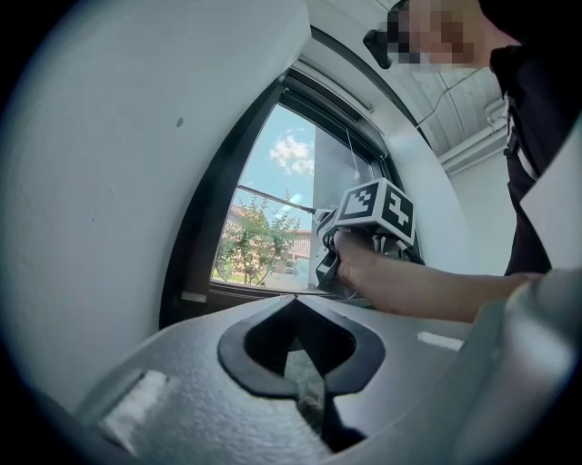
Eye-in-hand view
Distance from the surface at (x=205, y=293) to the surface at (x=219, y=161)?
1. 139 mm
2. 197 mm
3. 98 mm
2. 197 mm
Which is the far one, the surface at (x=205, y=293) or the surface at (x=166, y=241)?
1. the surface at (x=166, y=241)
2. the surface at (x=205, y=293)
2. the surface at (x=205, y=293)
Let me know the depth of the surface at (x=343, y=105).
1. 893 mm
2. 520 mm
1. 893 mm
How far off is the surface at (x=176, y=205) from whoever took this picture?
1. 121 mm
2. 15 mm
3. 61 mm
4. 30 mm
1. 121 mm
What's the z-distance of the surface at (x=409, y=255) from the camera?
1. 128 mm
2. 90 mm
1. 128 mm
